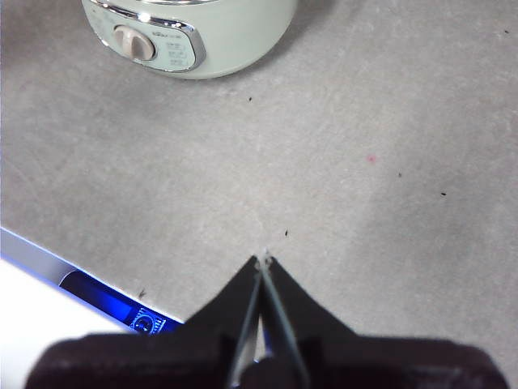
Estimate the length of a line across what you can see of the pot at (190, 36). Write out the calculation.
Real size ≈ 19.1 cm
Edge pixels: (100, 40), (278, 40)
Size in pixels = 278 - 100 = 178 px
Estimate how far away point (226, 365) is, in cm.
6.5
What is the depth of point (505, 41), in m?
0.477
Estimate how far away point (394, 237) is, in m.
0.409
